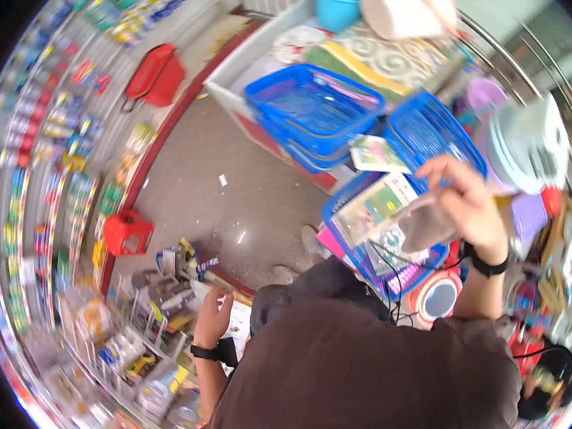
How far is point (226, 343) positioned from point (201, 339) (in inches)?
43.34

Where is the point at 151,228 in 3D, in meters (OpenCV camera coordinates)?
(-1.149, 0.111, 1.629)

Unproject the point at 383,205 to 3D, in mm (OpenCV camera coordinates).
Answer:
(264, -26, 556)

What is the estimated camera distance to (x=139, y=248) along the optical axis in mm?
1631

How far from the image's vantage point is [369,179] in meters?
0.644

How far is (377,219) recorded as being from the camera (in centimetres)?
56.3

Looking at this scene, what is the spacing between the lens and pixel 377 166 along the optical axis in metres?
0.525

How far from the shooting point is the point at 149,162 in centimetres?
158.3

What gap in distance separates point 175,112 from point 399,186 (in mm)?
1782

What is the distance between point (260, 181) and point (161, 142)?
0.967m

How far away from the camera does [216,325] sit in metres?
0.403

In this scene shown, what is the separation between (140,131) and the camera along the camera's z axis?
4.497 feet

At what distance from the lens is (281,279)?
1.478 m

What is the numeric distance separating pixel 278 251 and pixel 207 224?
0.581 m

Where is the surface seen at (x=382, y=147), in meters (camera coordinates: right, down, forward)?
(0.263, -0.187, 0.546)

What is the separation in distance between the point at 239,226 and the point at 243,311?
59.9cm

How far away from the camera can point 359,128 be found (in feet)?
1.821
